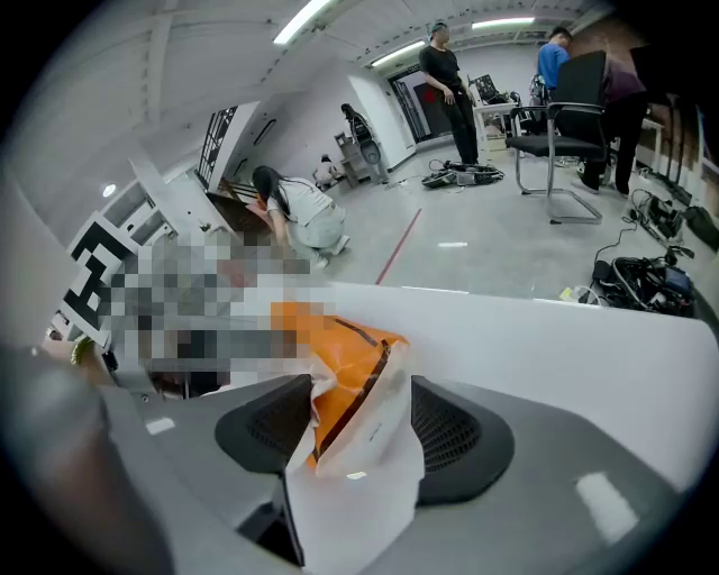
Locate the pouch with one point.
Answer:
(343, 371)

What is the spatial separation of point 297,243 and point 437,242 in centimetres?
97.2

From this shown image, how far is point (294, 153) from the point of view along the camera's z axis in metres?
3.495

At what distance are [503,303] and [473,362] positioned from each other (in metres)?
0.066

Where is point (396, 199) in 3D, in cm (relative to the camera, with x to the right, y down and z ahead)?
(40.3, -105.2, 175.7)

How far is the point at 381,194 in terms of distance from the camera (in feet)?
7.030

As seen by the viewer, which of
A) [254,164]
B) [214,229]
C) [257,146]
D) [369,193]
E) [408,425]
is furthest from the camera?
[254,164]

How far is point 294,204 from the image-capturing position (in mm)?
1014

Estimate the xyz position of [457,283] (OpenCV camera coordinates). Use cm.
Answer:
(42.3, -3.9, 67.8)

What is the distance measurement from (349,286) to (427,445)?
21.7 centimetres

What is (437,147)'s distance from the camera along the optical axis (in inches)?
143.77

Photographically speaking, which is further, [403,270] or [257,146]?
[257,146]

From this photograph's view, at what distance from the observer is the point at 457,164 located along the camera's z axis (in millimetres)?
1303

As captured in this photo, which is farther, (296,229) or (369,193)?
(369,193)

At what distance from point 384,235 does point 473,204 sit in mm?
712

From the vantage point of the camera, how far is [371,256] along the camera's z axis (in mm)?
1137

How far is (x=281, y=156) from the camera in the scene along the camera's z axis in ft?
11.883

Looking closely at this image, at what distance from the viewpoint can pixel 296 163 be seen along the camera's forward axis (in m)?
3.723
